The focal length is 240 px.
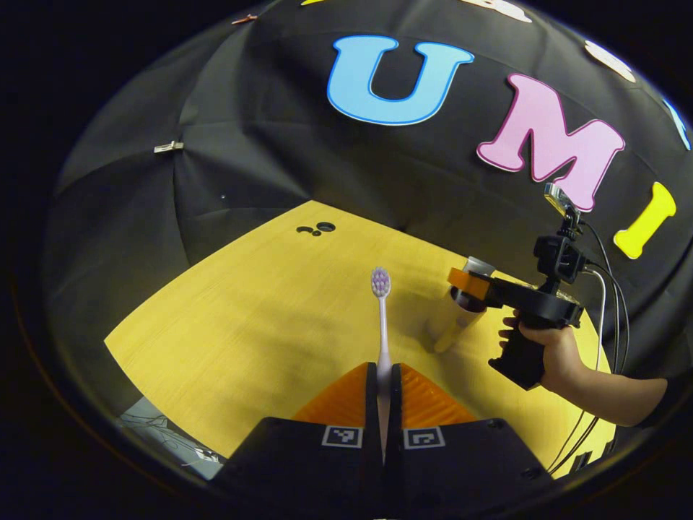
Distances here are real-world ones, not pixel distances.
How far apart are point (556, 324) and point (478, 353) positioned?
23.9 cm

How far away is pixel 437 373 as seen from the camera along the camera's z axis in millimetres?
311

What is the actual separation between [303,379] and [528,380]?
284mm

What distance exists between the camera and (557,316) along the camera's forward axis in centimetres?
13.8

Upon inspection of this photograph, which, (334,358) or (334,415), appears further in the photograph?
(334,358)

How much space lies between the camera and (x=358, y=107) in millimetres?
441

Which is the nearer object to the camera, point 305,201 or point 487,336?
point 487,336

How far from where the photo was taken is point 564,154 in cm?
29.7

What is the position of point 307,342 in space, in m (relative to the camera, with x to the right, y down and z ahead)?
(-0.064, 0.142, 0.332)

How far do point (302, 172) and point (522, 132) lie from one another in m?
0.609

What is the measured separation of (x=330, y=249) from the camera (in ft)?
1.814

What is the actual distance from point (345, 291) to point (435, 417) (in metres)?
0.373

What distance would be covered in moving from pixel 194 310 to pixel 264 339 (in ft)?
0.471

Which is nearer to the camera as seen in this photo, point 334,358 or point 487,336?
point 334,358

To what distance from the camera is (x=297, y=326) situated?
356mm

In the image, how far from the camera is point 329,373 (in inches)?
11.53

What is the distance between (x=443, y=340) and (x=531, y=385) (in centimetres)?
17.8

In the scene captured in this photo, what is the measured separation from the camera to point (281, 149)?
23.41 inches

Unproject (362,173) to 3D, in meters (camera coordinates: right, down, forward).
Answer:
(0.035, -0.270, 0.598)

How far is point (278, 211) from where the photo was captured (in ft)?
2.461

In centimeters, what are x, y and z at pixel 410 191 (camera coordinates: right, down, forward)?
(16.5, -21.1, 57.7)

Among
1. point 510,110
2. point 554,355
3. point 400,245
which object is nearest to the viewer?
point 554,355

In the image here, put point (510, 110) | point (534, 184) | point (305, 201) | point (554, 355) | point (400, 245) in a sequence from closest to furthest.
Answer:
point (554, 355)
point (510, 110)
point (534, 184)
point (400, 245)
point (305, 201)
